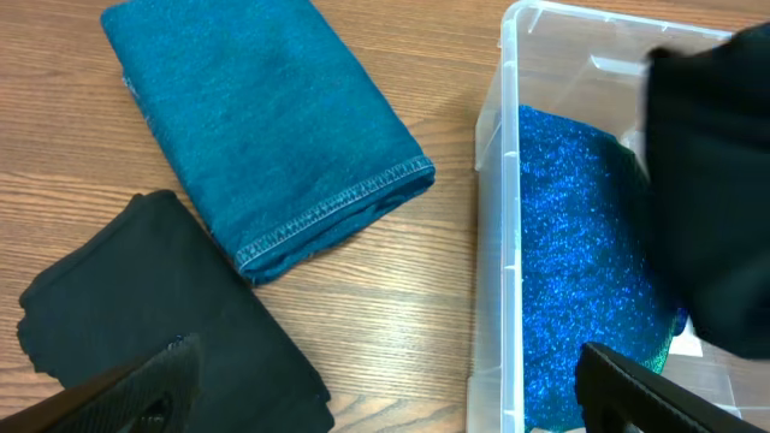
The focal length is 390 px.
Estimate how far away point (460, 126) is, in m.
0.43
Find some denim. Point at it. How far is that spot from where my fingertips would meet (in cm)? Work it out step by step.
Where the fingertips would meet: pixel (382, 355), depth ≈ 9.5 cm
Denim: pixel (292, 150), depth ≈ 33.1 cm
Ahead = object depth - fingertip depth = 33.1 - 9.5 = 23.6 cm
Right of the fingertips ≈ -7.8 cm
Down from the fingertips ≈ -9.0 cm
Total distance = √(ahead² + right² + down²) = √(23.6² + (-7.8)² + (-9.0)²) = 26.4 cm
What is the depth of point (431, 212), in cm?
39.1
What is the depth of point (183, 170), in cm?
33.1
